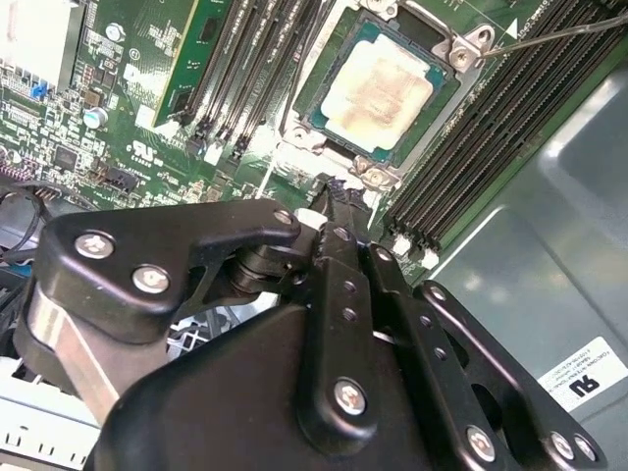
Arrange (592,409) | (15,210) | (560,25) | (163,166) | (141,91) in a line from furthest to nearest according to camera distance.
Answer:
1. (15,210)
2. (163,166)
3. (141,91)
4. (560,25)
5. (592,409)

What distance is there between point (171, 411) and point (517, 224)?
193mm

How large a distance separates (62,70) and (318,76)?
121mm

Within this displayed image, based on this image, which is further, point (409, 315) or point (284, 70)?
point (284, 70)

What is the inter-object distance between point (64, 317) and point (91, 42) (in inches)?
6.61

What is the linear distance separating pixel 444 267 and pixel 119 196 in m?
0.200

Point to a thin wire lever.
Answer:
(558, 34)

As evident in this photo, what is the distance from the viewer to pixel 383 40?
0.172 m

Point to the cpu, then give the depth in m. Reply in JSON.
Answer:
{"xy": [380, 86], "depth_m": 0.182}

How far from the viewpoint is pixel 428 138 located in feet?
0.660

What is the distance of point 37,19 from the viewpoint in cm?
17.0

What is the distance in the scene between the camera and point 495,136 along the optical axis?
19.9 centimetres

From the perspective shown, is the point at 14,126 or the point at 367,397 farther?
the point at 14,126

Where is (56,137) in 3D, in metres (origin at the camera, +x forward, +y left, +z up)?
(0.209, 0.138, 0.052)

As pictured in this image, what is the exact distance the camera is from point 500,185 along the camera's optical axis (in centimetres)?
21.4

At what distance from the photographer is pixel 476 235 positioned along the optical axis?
224 millimetres

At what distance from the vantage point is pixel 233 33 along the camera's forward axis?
176mm

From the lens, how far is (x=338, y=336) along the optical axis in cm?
7.5

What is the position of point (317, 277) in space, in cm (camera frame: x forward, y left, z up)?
(9.5, -0.1, -1.1)
